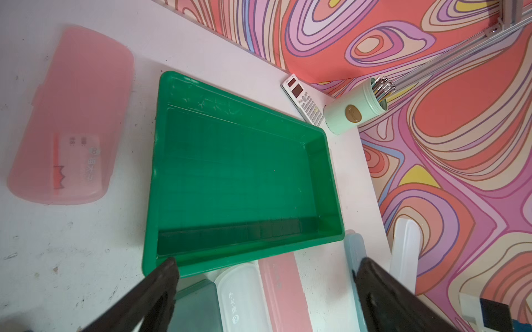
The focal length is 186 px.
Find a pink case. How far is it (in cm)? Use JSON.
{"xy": [72, 116], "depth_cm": 21.7}
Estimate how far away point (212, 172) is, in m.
0.313
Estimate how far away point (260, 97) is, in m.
0.449
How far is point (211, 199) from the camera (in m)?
0.299
